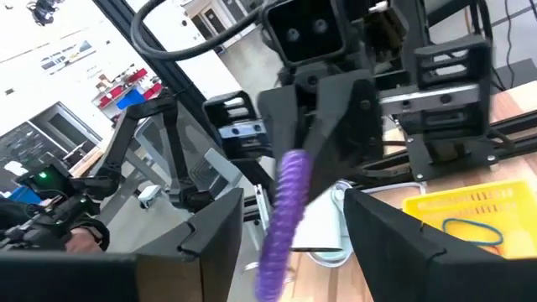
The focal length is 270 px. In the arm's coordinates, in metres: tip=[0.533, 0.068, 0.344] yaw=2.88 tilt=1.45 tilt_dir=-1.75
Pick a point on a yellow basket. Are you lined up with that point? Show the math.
Yellow basket: pixel (495, 204)
Where the gripper would land if lowered vertically: (298, 203)
Gap right in the image ≈ 0.158 m
Gap up in the image ≈ 0.209 m
Image right, in the arm's axes = (cos(yaw), sin(yaw)) = (cos(2.88), sin(2.88)) = (-0.966, 0.259)
Image up, in the arm's axes = (-sin(yaw), cos(yaw)) = (-0.259, -0.966)
Move = gap right × image right + gap up × image up = 0.158 × (-0.966, 0.259) + 0.209 × (-0.259, -0.966) = (-0.207, -0.161) m
Goal = tip + move = (0.533, 0.068) + (-0.207, -0.161) = (0.326, -0.093) m
Distance to move = √((-0.207)² + (-0.161)²) = 0.262 m
Lined up (within 0.02 m)? 0.262 ≥ 0.02, so no
